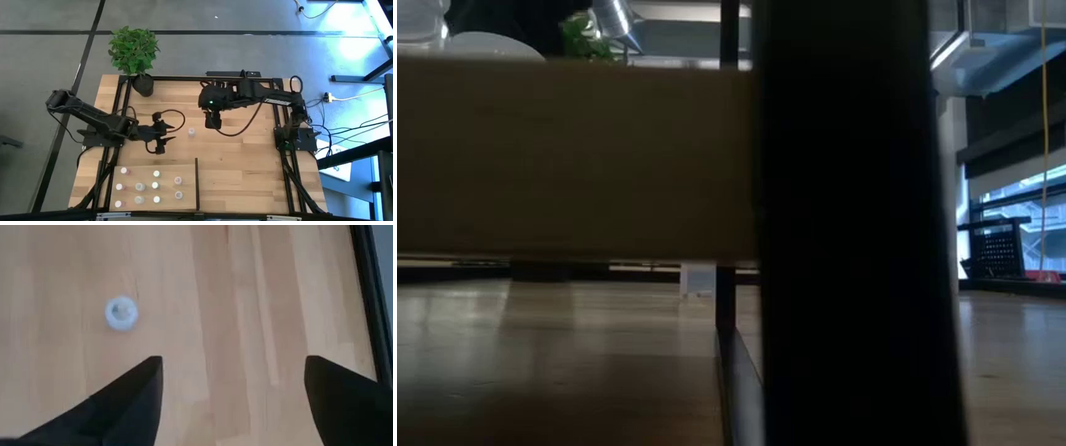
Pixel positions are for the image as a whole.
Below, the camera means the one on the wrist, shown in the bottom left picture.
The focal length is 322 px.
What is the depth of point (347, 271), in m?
0.47
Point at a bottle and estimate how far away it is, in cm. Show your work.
Location: (120, 314)
Edge pixels: (121, 295), (121, 329)
Size in pixels = 329 - 295 = 34 px
Real size ≈ 4.1 cm
Depth = focal length × real size / size in pixels = 322 × 4.1 / 34 = 38.8 cm
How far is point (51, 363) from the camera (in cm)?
35.4
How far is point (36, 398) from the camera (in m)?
0.35
